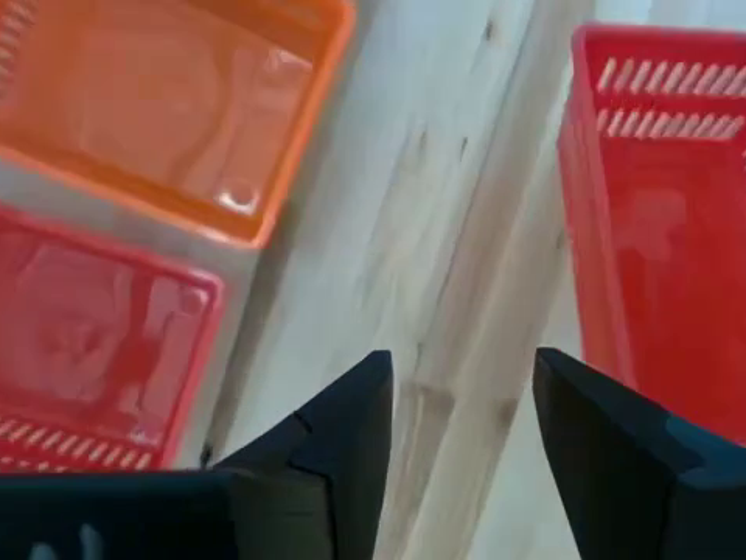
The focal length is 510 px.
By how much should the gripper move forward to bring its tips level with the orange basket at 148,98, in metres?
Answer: 0.173 metres
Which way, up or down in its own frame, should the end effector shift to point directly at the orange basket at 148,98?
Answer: up
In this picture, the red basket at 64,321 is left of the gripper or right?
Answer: left
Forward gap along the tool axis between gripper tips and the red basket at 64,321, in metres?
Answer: 0.132 metres
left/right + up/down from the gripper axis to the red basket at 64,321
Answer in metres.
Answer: 0.187 metres to the left; 0.047 metres down
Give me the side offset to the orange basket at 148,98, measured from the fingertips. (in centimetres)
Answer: 14.7 centimetres to the left
